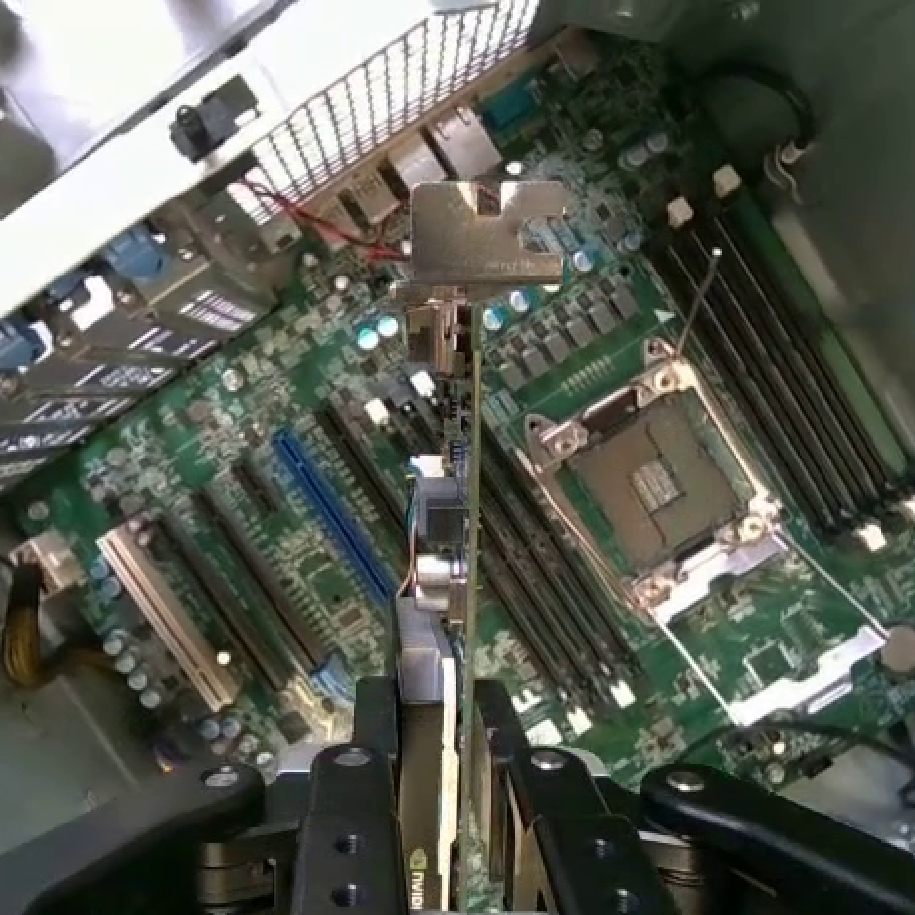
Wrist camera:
> Say someone nudges the CPU socket straight toward the middle of the picture. Would it slide right or left?
A: right B: left
B
> If you covered the left half of this photo with your hand, would most of the CPU socket still be visible?
A: yes B: no
A
